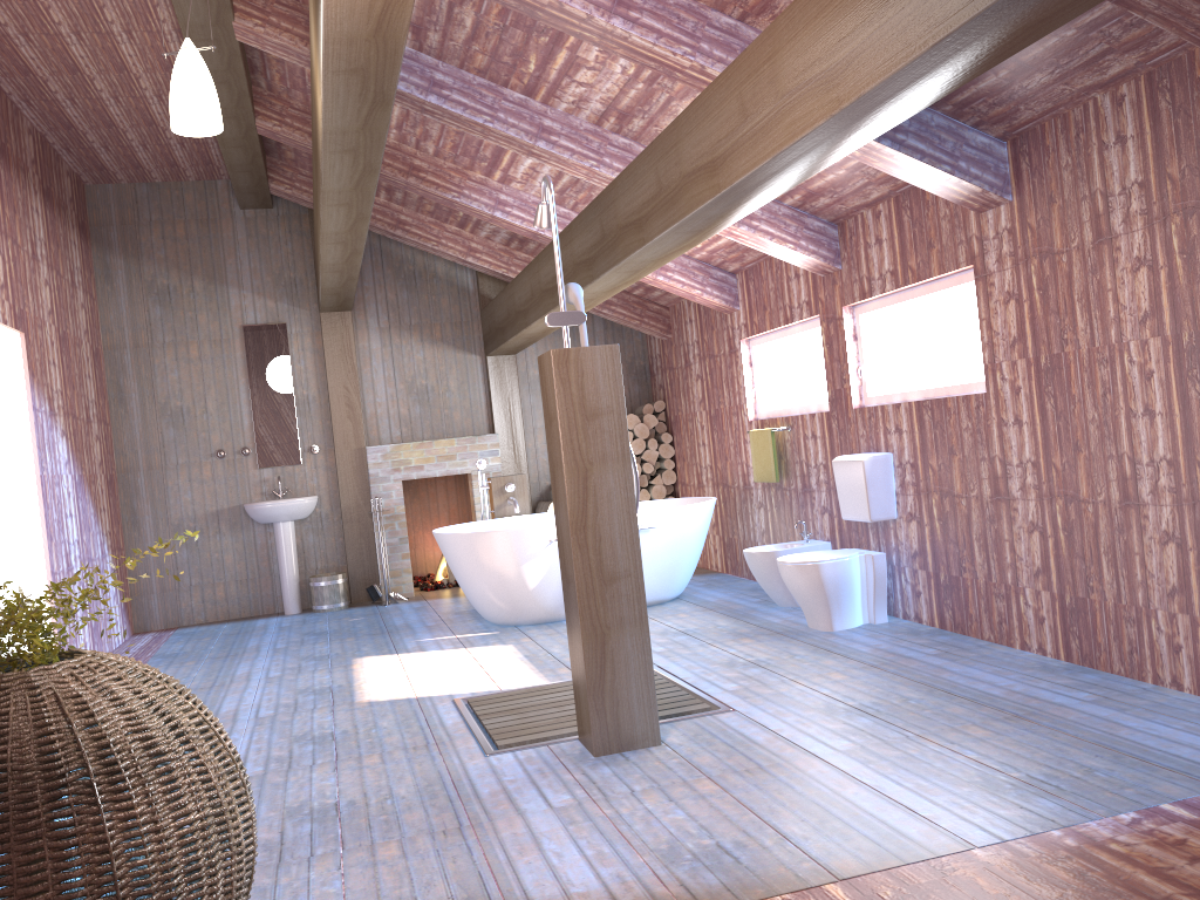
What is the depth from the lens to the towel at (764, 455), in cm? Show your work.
Opposite edges: (761, 429), (766, 482)
True size parallel to the image plane: about 36.2 cm
Size in the image = sqrt((766 - 761)^2 + (482 - 429)^2) = 53 px
Focal length: about 1040 px
Depth = focal length * true size / size in the image = 1040 * 36.2 / 53 = 710.3 cm
